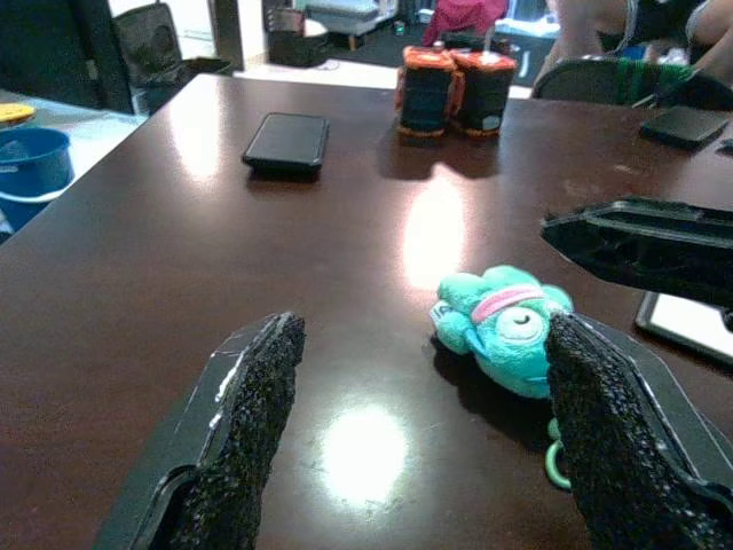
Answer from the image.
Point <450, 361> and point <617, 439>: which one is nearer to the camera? Going with point <617, 439>.
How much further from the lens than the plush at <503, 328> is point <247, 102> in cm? Around 37.6 centimeters, I think.
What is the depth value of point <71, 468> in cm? Point <71, 468> sits about 19.3 centimeters away.
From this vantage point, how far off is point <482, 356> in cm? 23.3 centimeters from the camera.
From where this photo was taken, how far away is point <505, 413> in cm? 22.8 centimeters or so.
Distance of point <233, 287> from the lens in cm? Maybe 29.8 centimeters.
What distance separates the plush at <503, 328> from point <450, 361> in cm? Somewhere around 4.0 centimeters.
